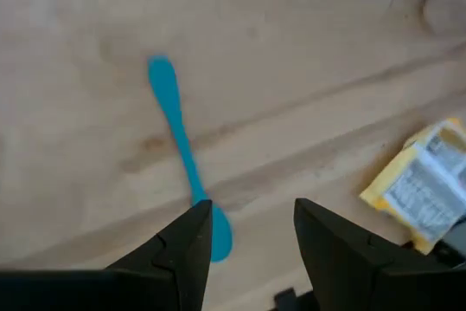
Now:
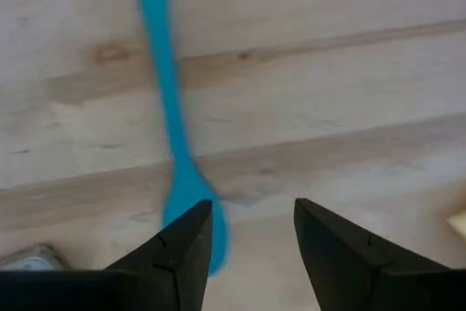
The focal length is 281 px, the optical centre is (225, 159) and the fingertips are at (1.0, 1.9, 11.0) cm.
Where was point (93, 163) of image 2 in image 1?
[147, 203]
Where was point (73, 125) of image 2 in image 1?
[135, 184]
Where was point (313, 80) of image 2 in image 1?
[263, 132]
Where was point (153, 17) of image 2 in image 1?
[174, 122]
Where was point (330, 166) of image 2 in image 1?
[280, 177]
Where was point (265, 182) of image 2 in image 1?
[247, 194]
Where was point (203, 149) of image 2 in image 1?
[209, 183]
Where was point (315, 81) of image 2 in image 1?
[264, 133]
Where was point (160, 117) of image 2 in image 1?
[183, 171]
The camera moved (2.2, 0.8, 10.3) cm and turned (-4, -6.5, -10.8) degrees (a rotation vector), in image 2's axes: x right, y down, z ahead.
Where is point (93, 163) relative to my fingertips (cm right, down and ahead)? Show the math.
In image 1: (147, 203)
Lens distortion: small
Without the rotation = (147, 203) rotated by (4, 6.5, 10.8) degrees = (176, 170)
Disparity in x = 176 - 93 = 83 px
Pixels from centre = 176 - 225 = -49 px
Depth = (focal length · move right - pixels from centre · move ahead) / disparity = (281 · 2.2 - (-49) · 10.3) / 83 = (618.2 - (-504.7)) / 83 = 1122.9 / 83 = 13.5 cm
Right of the camera = (x - centre x) · depth / focal length = (93 - 225) · 13.5 / 281 = -6.3 cm
Down from the camera = (y - centre y) · depth / focal length = (163 - 159) · 13.5 / 281 = 0.2 cm
Offset = (right, down, depth) - fingertips = (-6.3, 0.2, 13.5) - (1.0, 1.9, 11.0) = (-7.3, -1.7, 2.5) cm
Would closing now pinch that exact spot? no
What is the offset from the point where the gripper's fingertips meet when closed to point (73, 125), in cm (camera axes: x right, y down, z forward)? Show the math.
In image 1: (135, 184)
Lens distortion: small
Without the rotation = (135, 184) rotated by (4, 6.5, 10.8) degrees = (168, 150)
Disparity in x = 168 - 73 = 95 px
Pixels from centre = 168 - 225 = -57 px
Depth = (focal length · move right - pixels from centre · move ahead) / disparity = (281 · 2.2 - (-57) · 10.3) / 95 = (618.2 - (-587.1)) / 95 = 1205.3 / 95 = 12.7 cm
Right of the camera = (x - centre x) · depth / focal length = (73 - 225) · 12.7 / 281 = -6.9 cm
Down from the camera = (y - centre y) · depth / focal length = (125 - 159) · 12.7 / 281 = -1.5 cm
Offset = (right, down, depth) - fingertips = (-6.9, -1.5, 12.7) - (1.0, 1.9, 11.0) = (-7.9, -3.4, 1.7) cm
Would closing now pinch that exact spot? no
